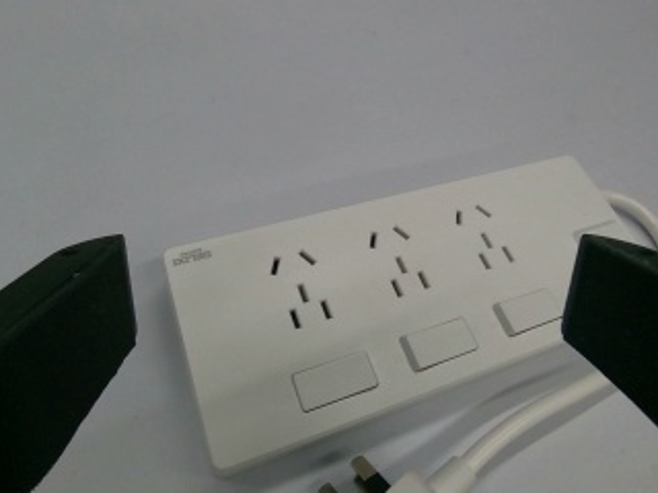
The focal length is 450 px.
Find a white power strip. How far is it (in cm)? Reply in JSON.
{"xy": [352, 307], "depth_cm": 17.5}
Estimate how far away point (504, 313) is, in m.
0.180
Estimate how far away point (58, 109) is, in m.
0.232
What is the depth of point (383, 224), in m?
0.196
